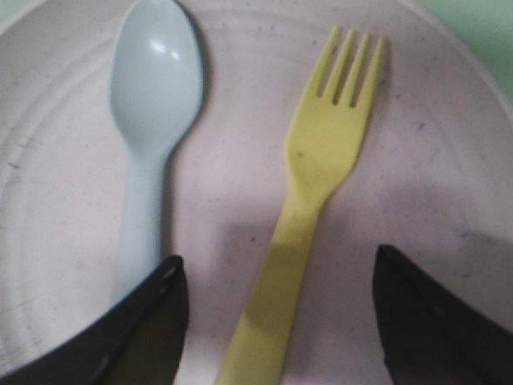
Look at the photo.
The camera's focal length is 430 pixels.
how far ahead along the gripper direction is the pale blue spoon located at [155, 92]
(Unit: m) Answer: 0.049
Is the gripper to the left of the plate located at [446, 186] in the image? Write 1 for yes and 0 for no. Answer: 1
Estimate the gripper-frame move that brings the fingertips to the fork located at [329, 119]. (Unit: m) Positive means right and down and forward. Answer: (0.015, -0.034, 0.044)
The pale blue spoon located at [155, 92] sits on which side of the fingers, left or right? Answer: left
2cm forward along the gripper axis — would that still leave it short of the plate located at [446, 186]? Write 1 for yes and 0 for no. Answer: 1
